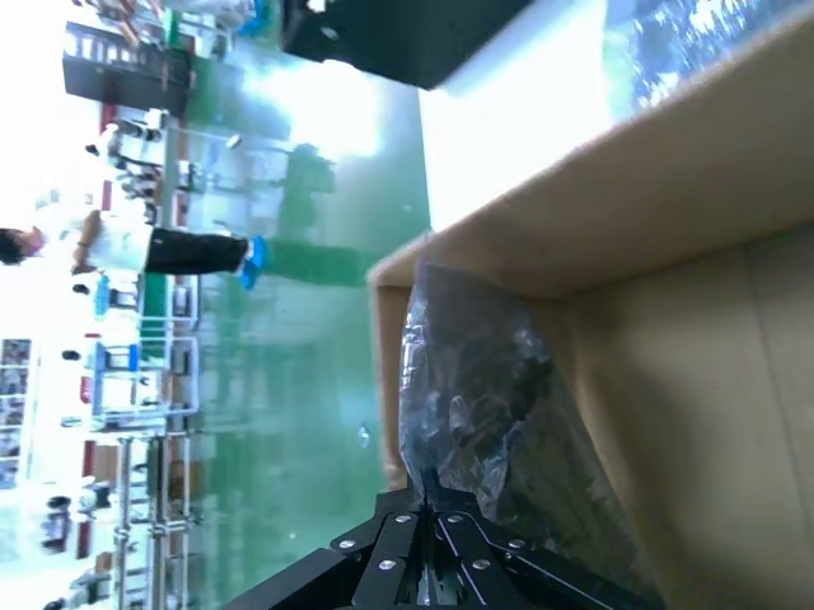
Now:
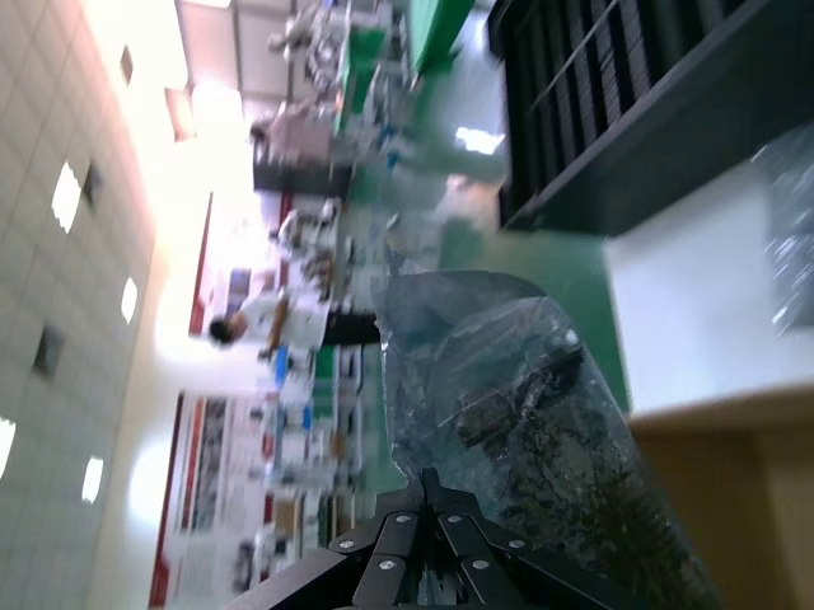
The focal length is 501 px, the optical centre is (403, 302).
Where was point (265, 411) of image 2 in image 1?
[81, 353]
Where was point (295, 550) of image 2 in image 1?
[120, 502]
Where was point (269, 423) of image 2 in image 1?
[86, 367]
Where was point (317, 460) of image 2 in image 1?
[146, 404]
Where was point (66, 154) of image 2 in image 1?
out of view
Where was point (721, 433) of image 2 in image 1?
[525, 301]
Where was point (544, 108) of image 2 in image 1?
out of view
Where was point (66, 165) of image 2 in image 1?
out of view
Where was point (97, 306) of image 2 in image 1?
out of view
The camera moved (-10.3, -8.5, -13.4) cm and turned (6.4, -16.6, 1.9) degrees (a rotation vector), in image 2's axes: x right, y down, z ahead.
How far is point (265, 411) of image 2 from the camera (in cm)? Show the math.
Same point in image 1: (81, 353)
Lens distortion: small
Without the rotation = (81, 353) rotated by (-6.4, 16.6, -1.9) degrees = (257, 408)
Parallax in x = 257 - 265 = -8 px, too small to triangulate
Depth by eye: about 692.8 cm
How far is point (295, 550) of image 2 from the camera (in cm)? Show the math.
Same point in image 1: (120, 502)
Lens distortion: small
Without the rotation = (120, 502) rotated by (-6.4, 16.6, -1.9) degrees = (287, 551)
Parallax in x = 287 - 295 = -8 px, too small to triangulate
Depth by eye: about 605.2 cm
